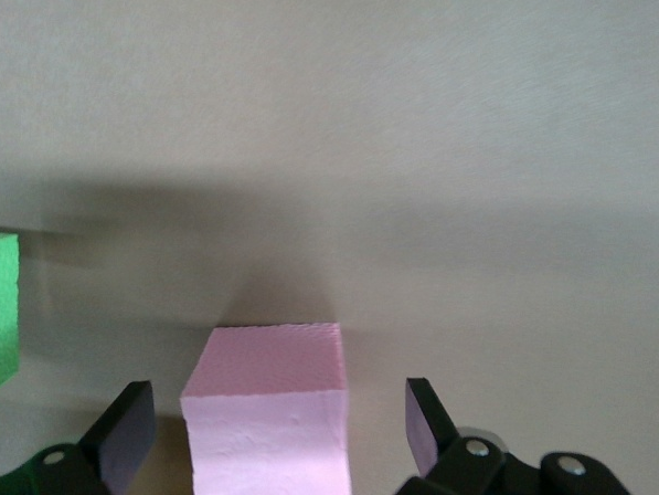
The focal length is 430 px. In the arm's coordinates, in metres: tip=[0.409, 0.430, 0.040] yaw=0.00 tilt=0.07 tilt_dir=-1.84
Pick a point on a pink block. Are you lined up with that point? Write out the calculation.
Pink block: at (269, 368)
Where the gripper would land: (280, 387)
Offset right in the image ≈ -0.004 m
Offset up in the image ≈ 0.007 m
Image right, in the arm's axes = (cos(yaw), sin(yaw)) = (cos(0.00), sin(0.00)) = (1.000, 0.000)
Image up, in the arm's axes = (-sin(yaw), cos(yaw)) = (0.000, 1.000)
Move = offset right × image right + offset up × image up = -0.004 × (1.000, 0.000) + 0.007 × (0.000, 1.000) = (-0.004, 0.007) m
Target = tip + move = (0.409, 0.430) + (-0.004, 0.007) = (0.405, 0.437) m
Length of the move = √((-0.004)² + 0.007²) = 0.008 m
Lined up (within 0.02 m)? 0.008 < 0.02, so yes
